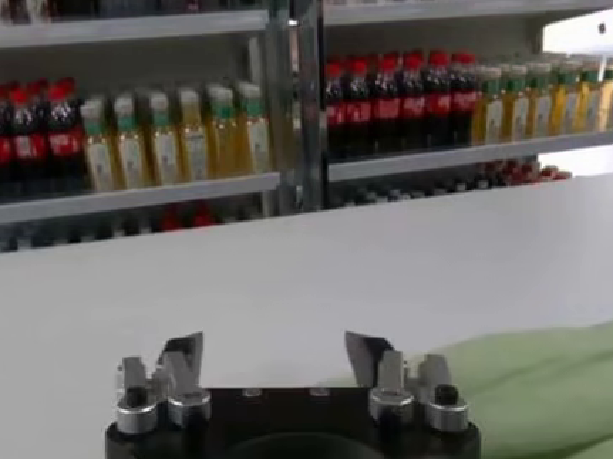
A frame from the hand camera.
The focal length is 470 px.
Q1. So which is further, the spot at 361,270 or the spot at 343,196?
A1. The spot at 343,196

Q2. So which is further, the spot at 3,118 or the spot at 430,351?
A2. The spot at 3,118

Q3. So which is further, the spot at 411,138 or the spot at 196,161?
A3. The spot at 411,138

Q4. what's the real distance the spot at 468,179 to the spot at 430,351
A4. About 1.290 metres

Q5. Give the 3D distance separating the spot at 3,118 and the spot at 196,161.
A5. About 0.417 metres

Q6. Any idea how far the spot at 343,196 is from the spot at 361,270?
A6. About 0.970 metres

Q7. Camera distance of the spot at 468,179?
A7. About 1.520 metres

